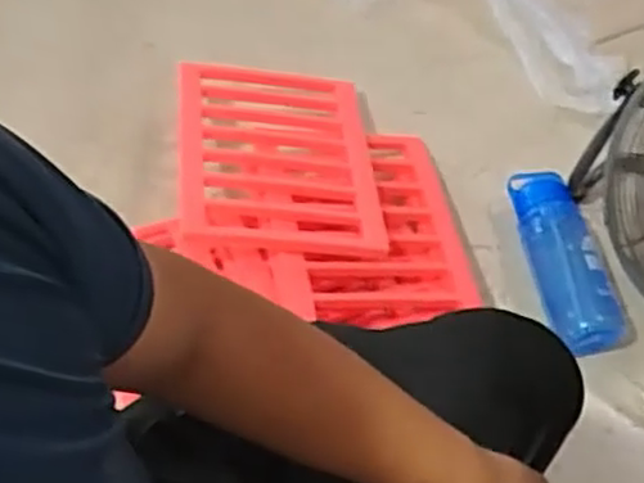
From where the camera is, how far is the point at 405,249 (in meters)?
1.298

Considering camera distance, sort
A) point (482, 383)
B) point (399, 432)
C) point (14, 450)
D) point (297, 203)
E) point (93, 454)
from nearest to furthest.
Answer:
point (14, 450), point (93, 454), point (399, 432), point (482, 383), point (297, 203)

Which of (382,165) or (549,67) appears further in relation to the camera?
(549,67)

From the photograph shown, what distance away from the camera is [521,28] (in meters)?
1.529

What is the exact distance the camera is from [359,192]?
4.196 ft

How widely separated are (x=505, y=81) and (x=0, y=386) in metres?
1.324

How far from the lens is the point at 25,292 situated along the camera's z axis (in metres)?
0.309

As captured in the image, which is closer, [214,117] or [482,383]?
[482,383]

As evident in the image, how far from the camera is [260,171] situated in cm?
127.8

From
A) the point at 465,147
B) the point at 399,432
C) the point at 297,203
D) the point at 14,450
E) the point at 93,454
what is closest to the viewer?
the point at 14,450

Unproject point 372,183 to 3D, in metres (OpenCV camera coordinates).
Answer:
(0.079, -0.092, 1.336)

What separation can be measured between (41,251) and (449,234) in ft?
3.429

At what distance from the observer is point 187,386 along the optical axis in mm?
535

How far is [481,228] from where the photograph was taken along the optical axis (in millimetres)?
1399

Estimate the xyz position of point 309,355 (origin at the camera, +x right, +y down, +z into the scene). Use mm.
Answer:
(-8, 72, 539)

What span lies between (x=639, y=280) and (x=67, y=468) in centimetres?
108.2

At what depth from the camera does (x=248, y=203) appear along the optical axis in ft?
4.049

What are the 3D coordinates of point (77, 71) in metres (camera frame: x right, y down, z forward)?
(-0.442, -0.309, 1.553)

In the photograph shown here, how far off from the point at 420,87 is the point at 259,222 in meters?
0.472

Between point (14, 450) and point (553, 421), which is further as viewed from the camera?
point (553, 421)

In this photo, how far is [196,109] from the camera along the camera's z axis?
1.333 m

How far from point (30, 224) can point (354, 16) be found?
1331 mm

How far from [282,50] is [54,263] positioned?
127.9 cm
